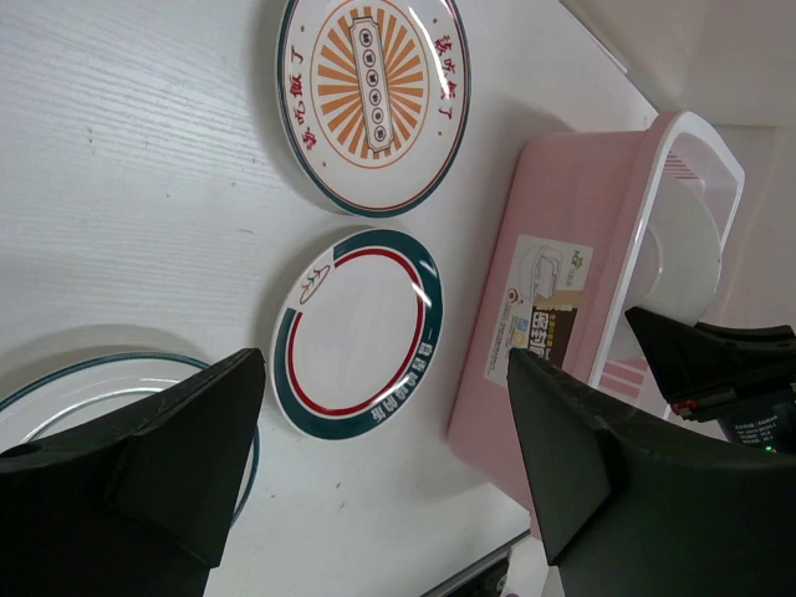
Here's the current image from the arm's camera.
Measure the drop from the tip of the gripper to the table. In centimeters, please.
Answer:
18.8cm
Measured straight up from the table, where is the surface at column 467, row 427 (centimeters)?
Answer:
3.1cm
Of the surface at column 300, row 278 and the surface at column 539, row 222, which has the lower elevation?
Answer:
the surface at column 300, row 278
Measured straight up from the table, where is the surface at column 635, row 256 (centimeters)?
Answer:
15.0cm
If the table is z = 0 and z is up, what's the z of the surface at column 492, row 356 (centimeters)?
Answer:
3.9cm
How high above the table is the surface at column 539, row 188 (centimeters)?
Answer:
4.0cm
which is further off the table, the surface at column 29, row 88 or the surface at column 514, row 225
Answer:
the surface at column 514, row 225
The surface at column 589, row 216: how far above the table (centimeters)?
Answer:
9.9cm
